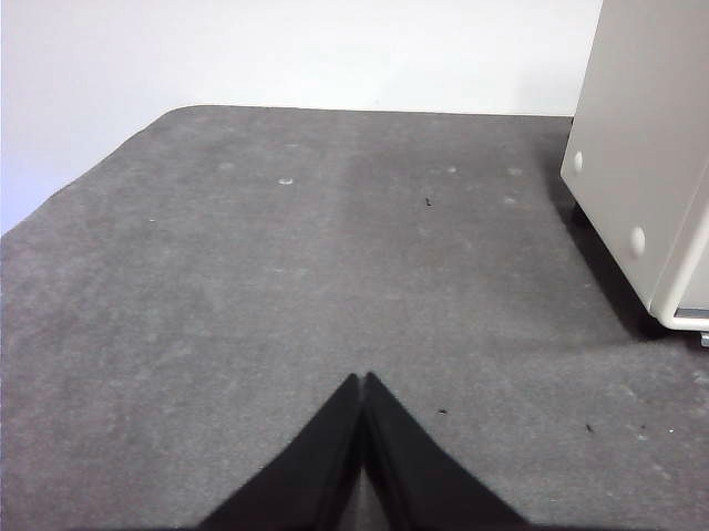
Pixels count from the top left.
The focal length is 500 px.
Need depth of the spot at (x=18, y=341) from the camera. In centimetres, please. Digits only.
30.3

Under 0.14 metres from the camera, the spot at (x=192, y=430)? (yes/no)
no

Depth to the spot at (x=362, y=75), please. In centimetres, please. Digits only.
67.5

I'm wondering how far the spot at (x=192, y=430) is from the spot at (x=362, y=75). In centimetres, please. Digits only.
54.8

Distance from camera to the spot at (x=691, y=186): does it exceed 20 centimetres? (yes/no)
yes

